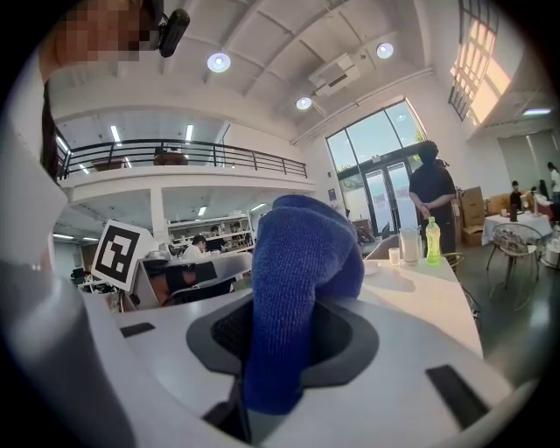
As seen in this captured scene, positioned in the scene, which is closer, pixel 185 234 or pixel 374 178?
pixel 374 178

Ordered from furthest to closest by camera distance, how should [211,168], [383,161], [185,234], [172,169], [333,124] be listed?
[185,234] → [333,124] → [383,161] → [211,168] → [172,169]

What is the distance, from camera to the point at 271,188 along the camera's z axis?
13.620ft

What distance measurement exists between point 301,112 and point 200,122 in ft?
13.41

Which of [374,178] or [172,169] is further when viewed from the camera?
[374,178]

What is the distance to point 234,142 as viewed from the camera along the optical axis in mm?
3870

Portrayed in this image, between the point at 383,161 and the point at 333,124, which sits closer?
the point at 383,161

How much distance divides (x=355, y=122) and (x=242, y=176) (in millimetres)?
4532

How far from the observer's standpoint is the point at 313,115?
456.9cm

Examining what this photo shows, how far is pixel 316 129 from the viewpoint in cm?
457.8

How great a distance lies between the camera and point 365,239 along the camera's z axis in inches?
149.20

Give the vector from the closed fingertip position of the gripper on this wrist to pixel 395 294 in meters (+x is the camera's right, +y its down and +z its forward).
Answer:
(0.394, 0.190, 0.237)

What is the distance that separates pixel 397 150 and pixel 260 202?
5891 millimetres

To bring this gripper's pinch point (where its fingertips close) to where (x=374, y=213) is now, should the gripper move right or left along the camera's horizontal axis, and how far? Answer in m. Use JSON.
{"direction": "right", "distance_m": 3.145}

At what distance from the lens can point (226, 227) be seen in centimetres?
313.0

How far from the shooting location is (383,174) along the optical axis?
3.60 metres

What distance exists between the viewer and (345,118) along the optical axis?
400.6 centimetres

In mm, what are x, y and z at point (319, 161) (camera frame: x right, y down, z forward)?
(1502, -2598, 5047)

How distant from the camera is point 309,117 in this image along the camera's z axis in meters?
4.74

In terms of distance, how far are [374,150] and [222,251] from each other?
5.58m

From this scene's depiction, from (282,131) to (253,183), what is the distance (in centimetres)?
321.2

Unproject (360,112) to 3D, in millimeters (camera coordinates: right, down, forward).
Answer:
(2829, -4090, 3539)

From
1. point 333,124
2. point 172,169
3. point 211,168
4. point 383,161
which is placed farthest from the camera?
point 333,124

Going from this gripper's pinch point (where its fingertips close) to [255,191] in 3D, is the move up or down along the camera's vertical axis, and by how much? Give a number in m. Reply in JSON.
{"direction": "up", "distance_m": 1.166}

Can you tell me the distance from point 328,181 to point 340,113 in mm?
2636

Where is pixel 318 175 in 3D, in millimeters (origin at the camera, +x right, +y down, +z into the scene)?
(1463, -2015, 5156)

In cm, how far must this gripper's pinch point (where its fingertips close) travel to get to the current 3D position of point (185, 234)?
764.3
